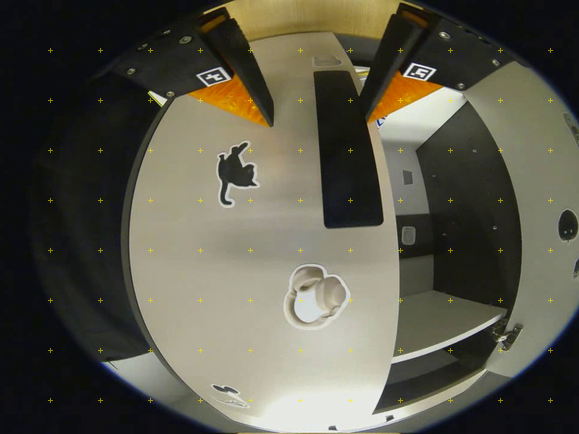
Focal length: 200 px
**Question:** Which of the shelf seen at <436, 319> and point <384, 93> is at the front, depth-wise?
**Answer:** point <384, 93>

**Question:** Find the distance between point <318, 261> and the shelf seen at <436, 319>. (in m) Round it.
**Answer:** 0.28 metres

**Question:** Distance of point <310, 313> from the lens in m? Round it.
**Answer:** 0.12 metres

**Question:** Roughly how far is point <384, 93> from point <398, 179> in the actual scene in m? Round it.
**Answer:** 0.41 metres

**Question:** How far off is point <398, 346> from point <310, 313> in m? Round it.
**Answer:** 0.18 metres

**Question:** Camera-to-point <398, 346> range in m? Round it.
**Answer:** 0.17 metres

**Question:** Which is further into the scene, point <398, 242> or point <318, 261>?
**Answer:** point <398, 242>

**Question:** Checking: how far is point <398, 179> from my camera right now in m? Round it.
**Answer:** 0.43 metres

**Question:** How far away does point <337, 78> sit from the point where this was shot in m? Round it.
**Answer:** 0.15 metres

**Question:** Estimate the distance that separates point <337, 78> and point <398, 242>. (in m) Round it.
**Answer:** 0.41 metres

